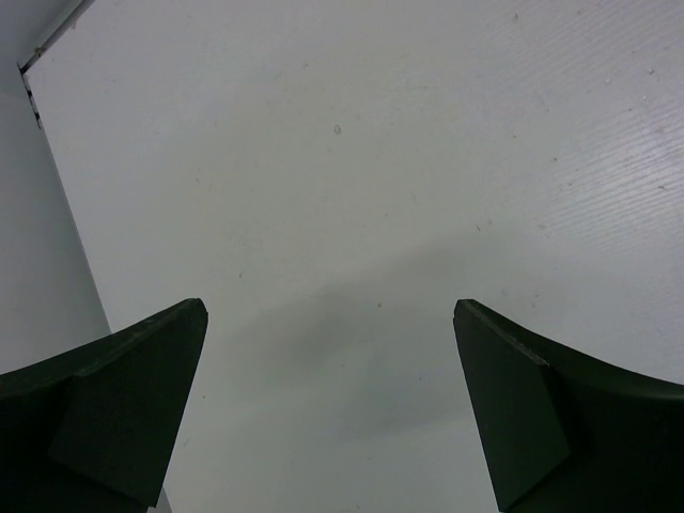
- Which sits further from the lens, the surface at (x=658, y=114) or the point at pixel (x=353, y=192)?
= point at pixel (x=353, y=192)
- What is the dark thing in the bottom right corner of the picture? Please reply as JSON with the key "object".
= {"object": "gripper finger"}
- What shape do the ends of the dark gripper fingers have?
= They are angular and wedge-like, with a flat slanted inner edge.
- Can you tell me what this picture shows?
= A close view of a bare, pale surface dotted with small specks, with two dark gripper fingers reaching in from the lower corners and a grey strip along the left side.
